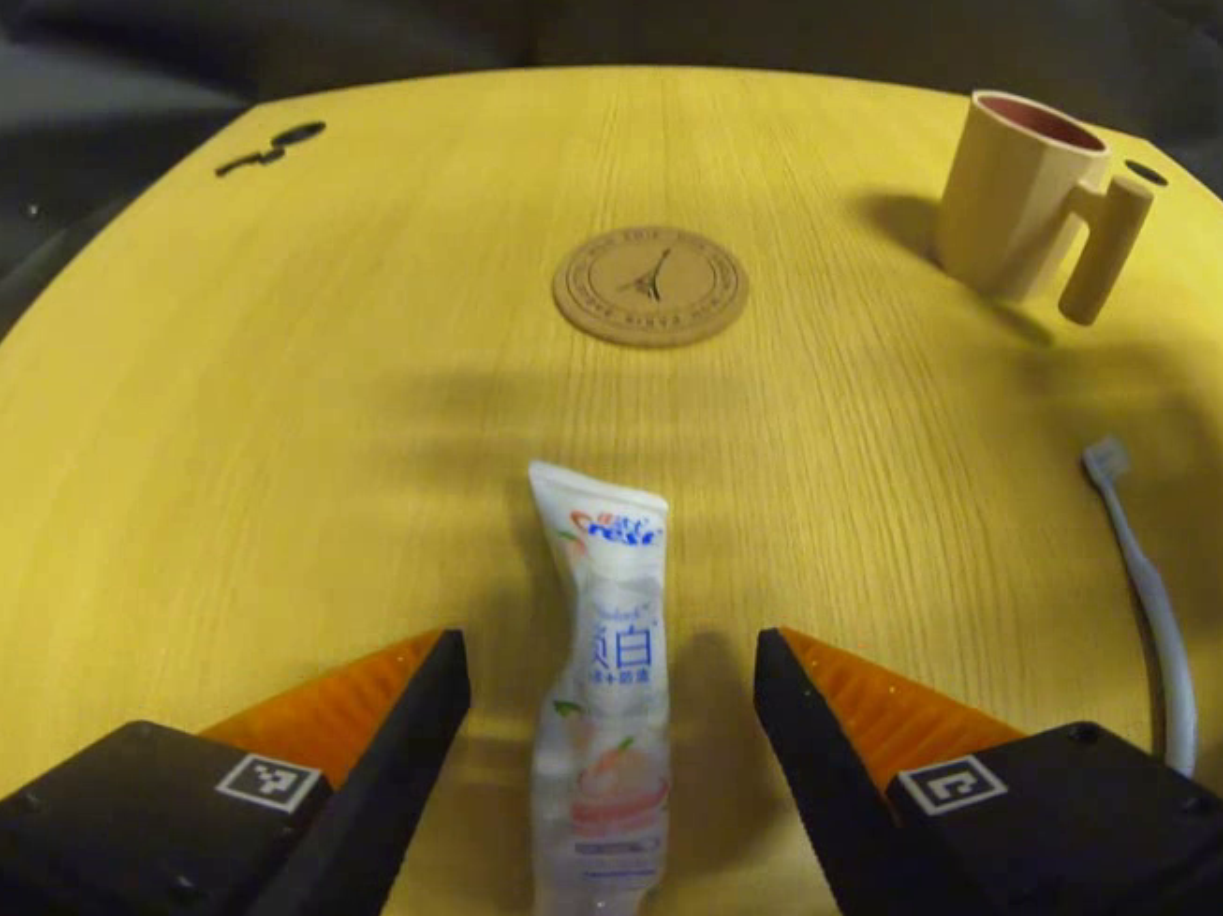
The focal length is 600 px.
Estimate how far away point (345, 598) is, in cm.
17.0
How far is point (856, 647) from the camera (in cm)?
15.9
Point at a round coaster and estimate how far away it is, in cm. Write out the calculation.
Pixel: (650, 283)
Edges: (553, 287), (746, 287)
Span in pixels = 746 - 553 = 193 px
Physical span: about 9.0 cm
Distance = focal length * physical span / span in pixels = 600 * 9.0 / 193 = 28.0 cm
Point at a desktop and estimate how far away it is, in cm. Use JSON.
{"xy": [206, 420], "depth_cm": 22.0}
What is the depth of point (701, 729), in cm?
14.3
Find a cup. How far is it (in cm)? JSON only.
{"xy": [1034, 205], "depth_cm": 22.7}
